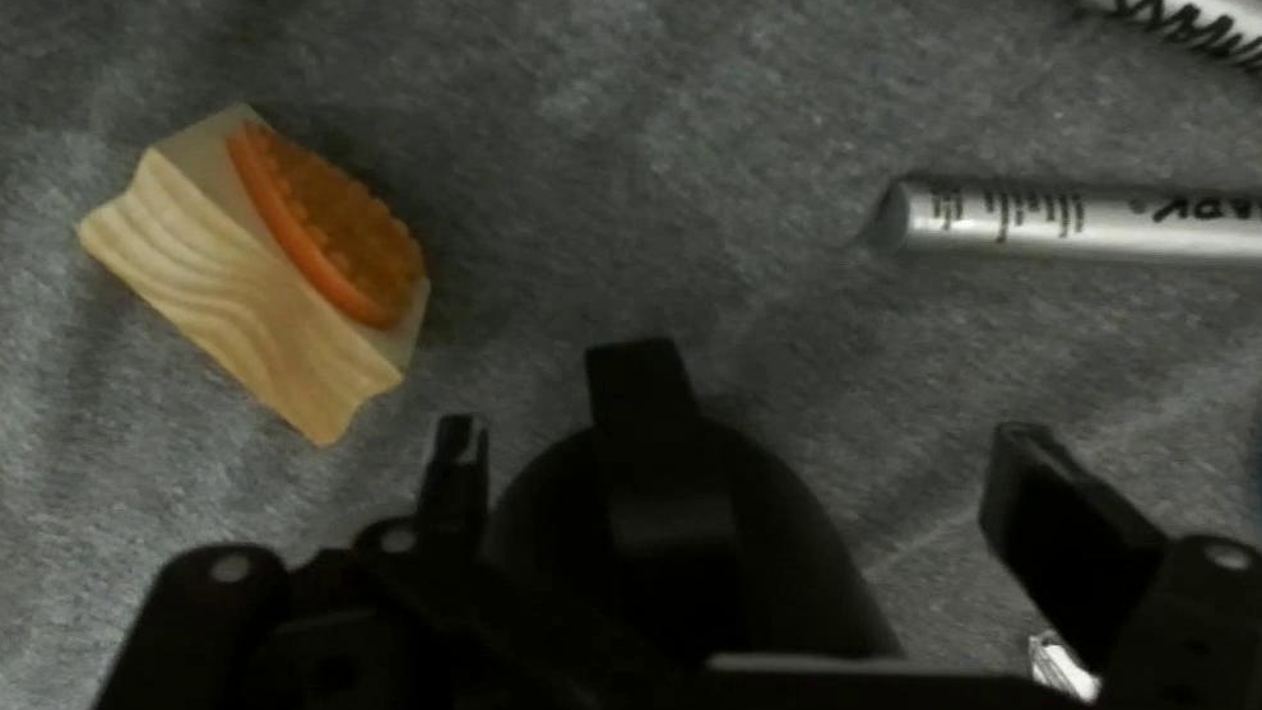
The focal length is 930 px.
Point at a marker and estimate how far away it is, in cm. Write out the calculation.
Location: (1124, 224)
Opposite edges: (1127, 259), (1130, 189)
Span in pixels = sqrt((1130 - 1127)**2 + (259 - 189)**2) = 70 px
Real span ~ 1.5 cm
Distance from the camera = focal length * real span / span in pixels = 930 * 1.5 / 70 = 19.9 cm
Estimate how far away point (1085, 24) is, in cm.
18.1
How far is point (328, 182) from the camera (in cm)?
17.1
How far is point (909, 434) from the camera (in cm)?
21.8
